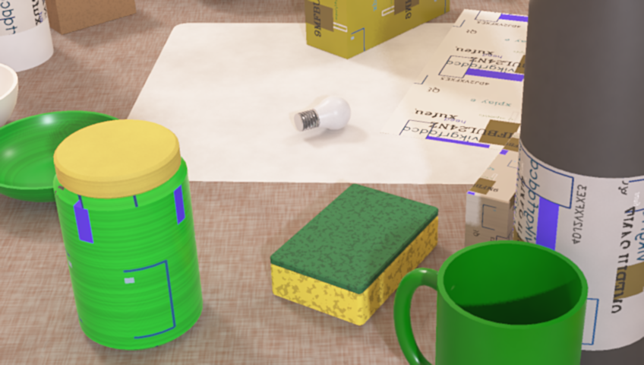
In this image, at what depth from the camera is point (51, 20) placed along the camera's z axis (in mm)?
1155

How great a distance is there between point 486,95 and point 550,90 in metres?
0.441

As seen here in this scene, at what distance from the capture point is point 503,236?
0.708 metres

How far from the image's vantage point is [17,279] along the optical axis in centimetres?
76.2

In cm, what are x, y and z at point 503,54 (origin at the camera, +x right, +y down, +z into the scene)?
(18.1, -12.8, 106.3)

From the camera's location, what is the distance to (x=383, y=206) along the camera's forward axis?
768 millimetres

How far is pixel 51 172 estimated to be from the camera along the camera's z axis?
2.897 ft

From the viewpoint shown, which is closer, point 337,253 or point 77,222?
point 77,222

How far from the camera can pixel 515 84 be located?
1003mm

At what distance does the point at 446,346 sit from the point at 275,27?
2.143 feet

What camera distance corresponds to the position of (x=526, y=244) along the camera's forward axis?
57.7 cm

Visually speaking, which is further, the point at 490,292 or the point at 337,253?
the point at 337,253

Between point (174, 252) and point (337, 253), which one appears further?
point (337, 253)

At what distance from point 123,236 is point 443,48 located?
53.2cm

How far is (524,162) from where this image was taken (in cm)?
58.9

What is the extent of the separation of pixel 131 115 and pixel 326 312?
35.0cm

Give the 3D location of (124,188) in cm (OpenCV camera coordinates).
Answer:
(-11.6, 0.4, 62.5)
